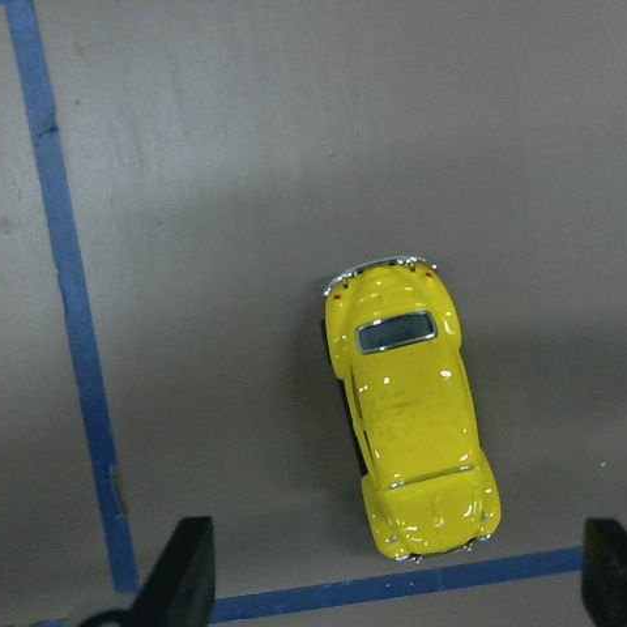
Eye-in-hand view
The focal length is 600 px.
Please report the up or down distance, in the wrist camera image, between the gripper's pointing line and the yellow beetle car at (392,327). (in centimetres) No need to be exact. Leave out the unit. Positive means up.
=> +5
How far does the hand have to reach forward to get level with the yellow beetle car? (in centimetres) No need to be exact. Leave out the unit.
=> 4
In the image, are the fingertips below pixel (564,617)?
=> no
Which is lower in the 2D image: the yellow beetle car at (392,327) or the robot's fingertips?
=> the robot's fingertips
